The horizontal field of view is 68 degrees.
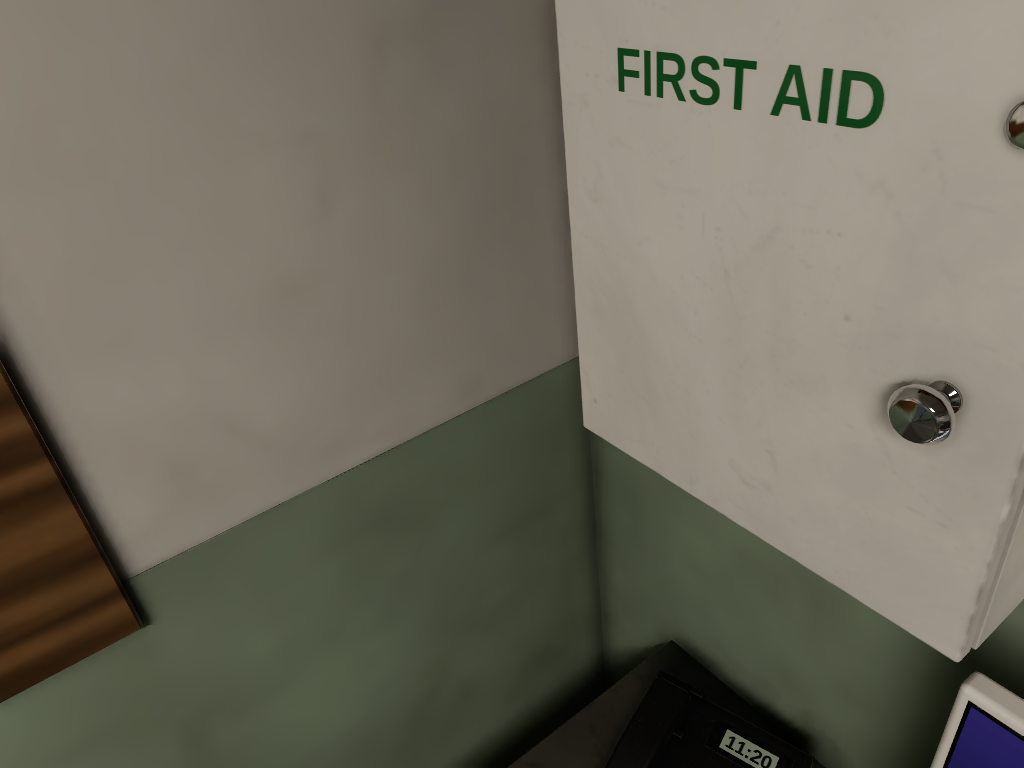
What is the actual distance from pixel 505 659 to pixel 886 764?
0.50m

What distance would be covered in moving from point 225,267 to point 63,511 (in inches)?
9.39

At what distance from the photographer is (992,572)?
0.44 m

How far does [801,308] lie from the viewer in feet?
1.54

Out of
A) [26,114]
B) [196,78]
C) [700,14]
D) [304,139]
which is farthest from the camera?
[304,139]

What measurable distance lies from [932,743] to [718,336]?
499mm

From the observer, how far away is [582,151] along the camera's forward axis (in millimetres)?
575

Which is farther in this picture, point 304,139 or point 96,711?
point 96,711

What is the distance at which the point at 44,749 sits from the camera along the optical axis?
71.2 cm

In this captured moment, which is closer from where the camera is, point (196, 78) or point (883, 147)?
point (883, 147)

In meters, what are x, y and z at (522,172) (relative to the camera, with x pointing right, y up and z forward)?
(0.011, 0.218, 0.789)

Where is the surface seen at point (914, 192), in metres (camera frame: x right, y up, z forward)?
(0.202, 0.096, 0.383)

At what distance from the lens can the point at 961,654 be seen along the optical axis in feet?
1.56

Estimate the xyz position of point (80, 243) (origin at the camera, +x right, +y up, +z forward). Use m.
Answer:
(-0.322, 0.105, 0.571)

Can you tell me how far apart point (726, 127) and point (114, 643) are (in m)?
0.69

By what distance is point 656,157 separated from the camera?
51.6 centimetres

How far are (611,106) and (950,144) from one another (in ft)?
0.77

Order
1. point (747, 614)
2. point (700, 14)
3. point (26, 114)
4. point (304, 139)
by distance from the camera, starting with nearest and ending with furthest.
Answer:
point (700, 14) → point (26, 114) → point (304, 139) → point (747, 614)

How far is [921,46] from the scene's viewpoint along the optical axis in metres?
0.35

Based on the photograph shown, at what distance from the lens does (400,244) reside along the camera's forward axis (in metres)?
0.74

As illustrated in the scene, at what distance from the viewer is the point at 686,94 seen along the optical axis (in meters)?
0.47

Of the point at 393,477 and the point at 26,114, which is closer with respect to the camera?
the point at 26,114

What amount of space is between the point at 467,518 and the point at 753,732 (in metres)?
0.40
